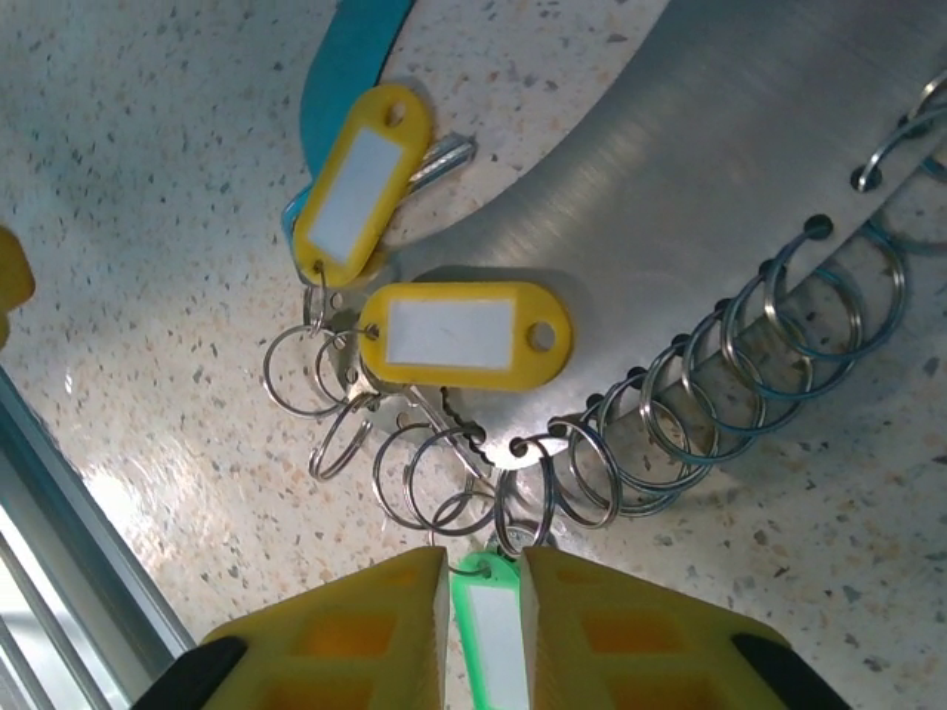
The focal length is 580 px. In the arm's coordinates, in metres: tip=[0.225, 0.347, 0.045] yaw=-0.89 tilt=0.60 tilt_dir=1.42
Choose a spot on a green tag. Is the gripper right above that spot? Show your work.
Green tag: pixel (484, 590)
Spot straight below the gripper: (546, 520)
Offset right in the picture: about -0.014 m
Offset up in the picture: about -0.018 m
Picture right, in the arm's axes = (cos(yaw), sin(yaw)) = (cos(-0.89), sin(-0.89)) = (0.629, -0.777)
Picture up, in the arm's axes = (-sin(yaw), cos(yaw)) = (0.777, 0.629)
Move = offset right * picture right + offset up * picture up = -0.014 * (0.629, -0.777) + (-0.018) * (0.777, 0.629) = (-0.023, 0.000) m
New position = tip + move = (0.225, 0.347) + (-0.023, 0.000) = (0.202, 0.347) m
Length of the move = sqrt((-0.023)^2 + 0.000^2) = 0.023 m
Lined up (within 0.02 m)? 0.023 >= 0.02, so no
